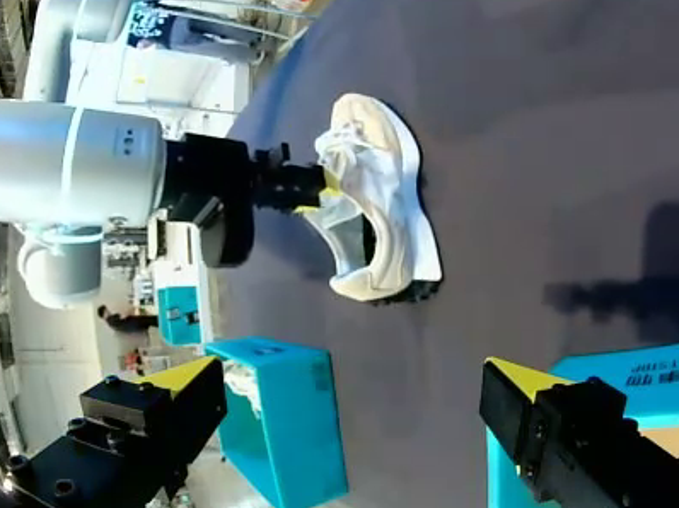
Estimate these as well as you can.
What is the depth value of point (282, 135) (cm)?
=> 75 cm
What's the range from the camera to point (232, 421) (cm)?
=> 83 cm
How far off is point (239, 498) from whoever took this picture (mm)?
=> 4012 mm
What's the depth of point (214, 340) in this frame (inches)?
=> 64 in
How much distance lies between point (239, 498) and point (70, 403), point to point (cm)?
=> 501 cm
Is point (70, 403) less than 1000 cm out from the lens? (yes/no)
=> yes
